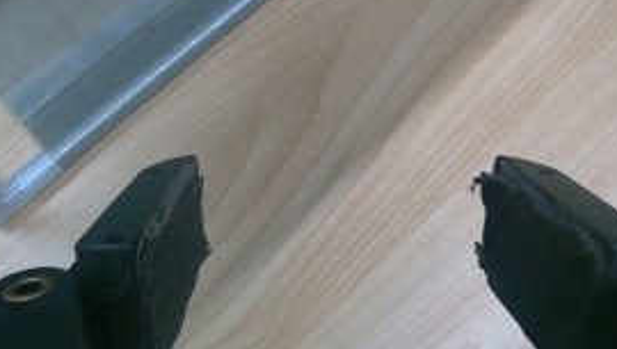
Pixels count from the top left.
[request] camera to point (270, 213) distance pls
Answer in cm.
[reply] Maybe 19.9 cm.
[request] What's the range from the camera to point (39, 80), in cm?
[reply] Looks like 21.3 cm.
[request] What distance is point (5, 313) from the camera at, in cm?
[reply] Close to 6.6 cm.
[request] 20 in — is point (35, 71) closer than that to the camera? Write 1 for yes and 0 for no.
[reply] 1
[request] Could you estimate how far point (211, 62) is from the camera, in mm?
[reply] I'd say 218 mm.
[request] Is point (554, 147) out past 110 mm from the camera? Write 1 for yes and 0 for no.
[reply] 1
